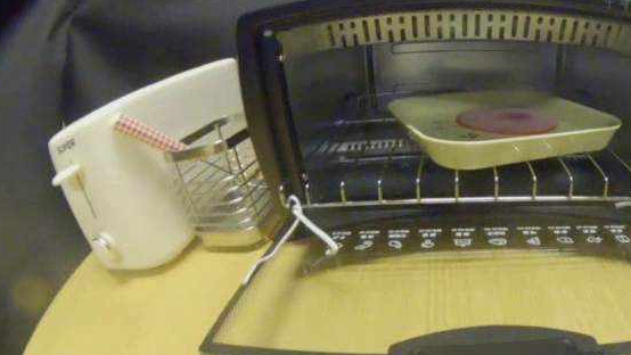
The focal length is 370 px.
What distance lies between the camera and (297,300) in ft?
0.752

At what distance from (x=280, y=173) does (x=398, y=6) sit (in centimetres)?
15.9

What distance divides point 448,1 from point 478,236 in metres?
0.182

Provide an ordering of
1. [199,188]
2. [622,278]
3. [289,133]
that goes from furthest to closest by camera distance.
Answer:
[199,188] > [289,133] > [622,278]

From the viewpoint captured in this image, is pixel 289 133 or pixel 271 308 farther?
pixel 289 133

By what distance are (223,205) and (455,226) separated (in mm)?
208

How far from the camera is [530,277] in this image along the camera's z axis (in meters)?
0.189

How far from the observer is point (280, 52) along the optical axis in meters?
0.239

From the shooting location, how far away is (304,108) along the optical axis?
0.286 meters

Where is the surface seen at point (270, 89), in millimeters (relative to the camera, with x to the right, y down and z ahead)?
(-36, -70, 252)

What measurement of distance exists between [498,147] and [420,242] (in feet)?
0.310

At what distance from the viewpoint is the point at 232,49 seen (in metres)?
0.578

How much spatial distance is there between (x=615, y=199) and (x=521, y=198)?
2.82 inches

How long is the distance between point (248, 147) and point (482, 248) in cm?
20.7

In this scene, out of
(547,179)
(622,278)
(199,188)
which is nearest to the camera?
(622,278)

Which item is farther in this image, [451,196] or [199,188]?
[199,188]

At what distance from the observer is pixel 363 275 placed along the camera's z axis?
9.47 inches

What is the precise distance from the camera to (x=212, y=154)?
0.934ft

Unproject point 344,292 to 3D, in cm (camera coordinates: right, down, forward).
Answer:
(1.6, 8.4, 22.8)

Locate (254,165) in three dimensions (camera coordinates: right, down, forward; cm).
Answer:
(-5.6, -1.4, 32.8)

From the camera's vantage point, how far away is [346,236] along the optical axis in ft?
0.897

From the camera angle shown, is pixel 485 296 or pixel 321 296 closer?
pixel 485 296

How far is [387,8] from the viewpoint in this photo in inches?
7.53
